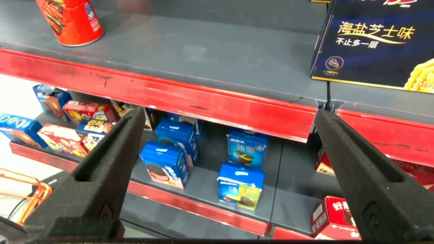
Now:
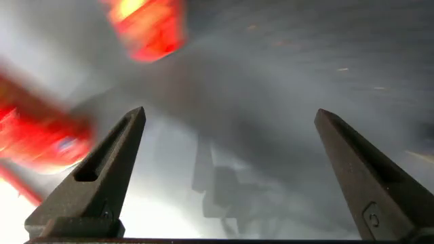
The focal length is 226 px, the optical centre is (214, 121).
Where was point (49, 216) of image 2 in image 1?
on the gripper
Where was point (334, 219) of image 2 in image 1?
[273, 25]
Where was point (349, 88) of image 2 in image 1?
out of view
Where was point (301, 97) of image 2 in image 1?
out of view
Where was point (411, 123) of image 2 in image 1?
out of view
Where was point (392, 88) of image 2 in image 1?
out of view
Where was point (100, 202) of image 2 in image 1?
on the gripper
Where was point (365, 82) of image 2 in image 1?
out of view
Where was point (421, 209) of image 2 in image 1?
on the gripper
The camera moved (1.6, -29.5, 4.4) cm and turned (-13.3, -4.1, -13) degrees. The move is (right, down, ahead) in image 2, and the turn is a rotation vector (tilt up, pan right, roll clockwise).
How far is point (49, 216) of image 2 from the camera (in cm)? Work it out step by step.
In image 1: it moves with the camera, so can't triangulate
Estimated depth: about 6.4 cm
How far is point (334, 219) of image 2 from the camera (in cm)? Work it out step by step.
In image 1: (273, 25)
Lens distortion: small
With the camera's turn undone = (273, 25) rotated by (13.3, 4.1, 13) degrees = (330, -27)
Parallax in y = -27 - 219 = -246 px
Pixels from centre = -27 - 121 = -148 px
Depth = (focal length * move down - pixels from centre * move ahead) / parallax = (226 * (-29.5) - (-148) * 4.4) / (-246) = (-6667 - (-651.2)) / (-246) = -6015.8 / (-246) = 24.5 cm
